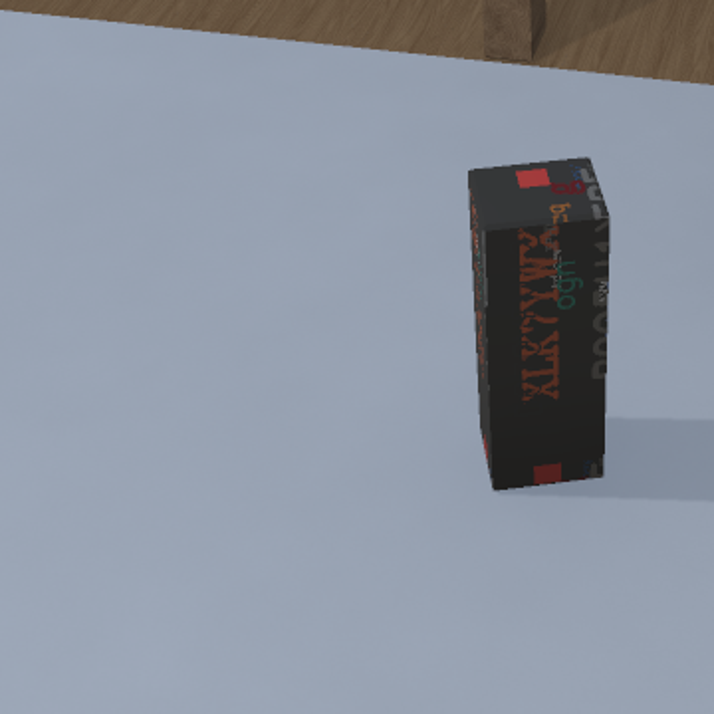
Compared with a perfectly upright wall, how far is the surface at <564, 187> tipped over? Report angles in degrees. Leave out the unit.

90

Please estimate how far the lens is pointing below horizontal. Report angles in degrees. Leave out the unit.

41

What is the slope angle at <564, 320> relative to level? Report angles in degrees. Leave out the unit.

90

